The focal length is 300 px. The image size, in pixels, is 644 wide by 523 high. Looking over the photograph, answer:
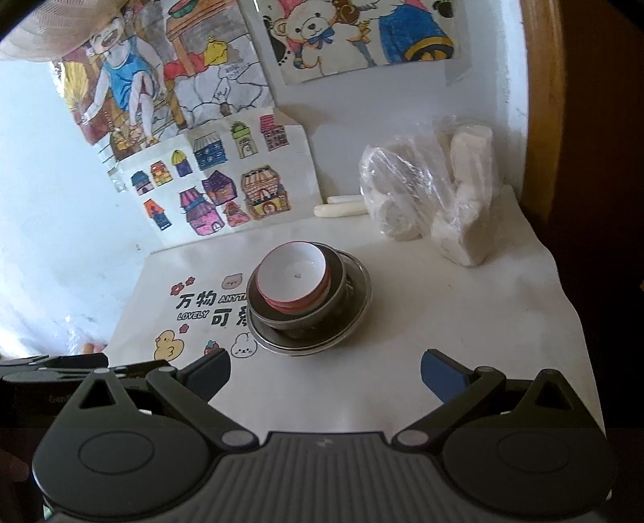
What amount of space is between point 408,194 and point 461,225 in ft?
0.330

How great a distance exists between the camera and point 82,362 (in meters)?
0.208

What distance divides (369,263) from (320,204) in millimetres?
167

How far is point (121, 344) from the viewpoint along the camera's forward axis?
47.2 cm

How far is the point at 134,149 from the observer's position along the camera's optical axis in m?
0.450

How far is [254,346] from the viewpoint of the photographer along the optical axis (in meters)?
0.396

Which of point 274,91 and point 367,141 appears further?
point 367,141

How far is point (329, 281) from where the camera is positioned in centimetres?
35.0

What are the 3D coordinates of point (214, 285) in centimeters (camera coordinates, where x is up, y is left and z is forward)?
(-1.5, 19.4, 50.6)

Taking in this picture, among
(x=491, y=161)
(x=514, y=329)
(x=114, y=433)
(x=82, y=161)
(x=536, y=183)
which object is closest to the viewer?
(x=114, y=433)

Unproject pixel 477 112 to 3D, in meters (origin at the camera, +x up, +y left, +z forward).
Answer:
(0.270, -0.254, 0.390)

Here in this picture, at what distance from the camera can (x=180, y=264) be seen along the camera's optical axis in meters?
0.582

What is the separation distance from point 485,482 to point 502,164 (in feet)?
1.828

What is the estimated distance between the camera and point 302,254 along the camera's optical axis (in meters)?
0.388

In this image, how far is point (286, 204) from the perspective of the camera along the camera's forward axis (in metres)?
0.545

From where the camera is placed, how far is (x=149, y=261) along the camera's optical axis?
0.629m

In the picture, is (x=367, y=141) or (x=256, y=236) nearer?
(x=367, y=141)

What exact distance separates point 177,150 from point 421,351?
0.508 meters

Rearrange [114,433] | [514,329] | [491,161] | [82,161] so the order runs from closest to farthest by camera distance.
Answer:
1. [114,433]
2. [514,329]
3. [491,161]
4. [82,161]

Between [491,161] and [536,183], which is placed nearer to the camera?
[491,161]

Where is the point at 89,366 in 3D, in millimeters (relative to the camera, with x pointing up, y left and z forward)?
(-88, 230, 216)

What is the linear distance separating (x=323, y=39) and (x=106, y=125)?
420 mm

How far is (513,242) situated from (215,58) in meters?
0.531
